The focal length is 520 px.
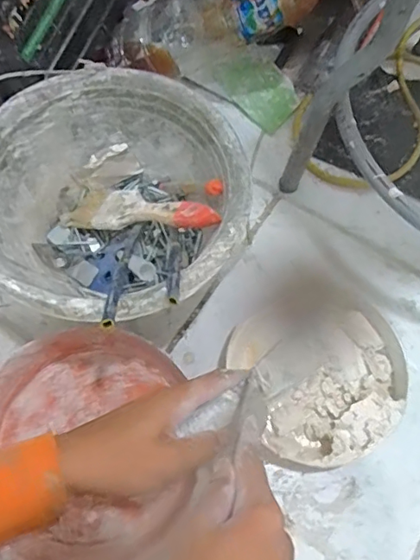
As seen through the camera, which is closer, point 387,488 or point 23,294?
point 23,294

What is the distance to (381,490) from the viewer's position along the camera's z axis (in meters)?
0.510

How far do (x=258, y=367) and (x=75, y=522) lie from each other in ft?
0.770

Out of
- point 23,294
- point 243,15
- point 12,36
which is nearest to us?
point 23,294

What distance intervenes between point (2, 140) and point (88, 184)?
0.401 ft

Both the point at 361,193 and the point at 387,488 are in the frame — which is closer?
the point at 387,488

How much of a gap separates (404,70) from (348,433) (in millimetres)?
494

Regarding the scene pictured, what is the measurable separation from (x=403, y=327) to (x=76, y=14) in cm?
48.1

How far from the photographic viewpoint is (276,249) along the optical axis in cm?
59.4

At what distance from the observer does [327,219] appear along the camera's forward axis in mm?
628

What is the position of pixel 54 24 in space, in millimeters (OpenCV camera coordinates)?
(-158, -259, 521)

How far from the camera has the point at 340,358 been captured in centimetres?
54.3

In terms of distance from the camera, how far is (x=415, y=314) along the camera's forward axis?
0.578 metres

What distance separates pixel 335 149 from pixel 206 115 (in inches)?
9.30

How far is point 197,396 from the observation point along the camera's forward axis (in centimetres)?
40.2

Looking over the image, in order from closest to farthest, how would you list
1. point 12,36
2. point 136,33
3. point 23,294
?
point 23,294, point 12,36, point 136,33

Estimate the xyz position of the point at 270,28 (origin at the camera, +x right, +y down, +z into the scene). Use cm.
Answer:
(6.6, -27.5, 55.8)

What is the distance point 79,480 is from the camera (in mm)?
353

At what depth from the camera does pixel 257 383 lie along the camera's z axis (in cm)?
42.3

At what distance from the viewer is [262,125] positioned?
66.7 cm

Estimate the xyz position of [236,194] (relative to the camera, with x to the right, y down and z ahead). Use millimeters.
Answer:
(23, -76, 460)

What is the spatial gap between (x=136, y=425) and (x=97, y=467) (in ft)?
0.121

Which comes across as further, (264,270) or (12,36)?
(264,270)
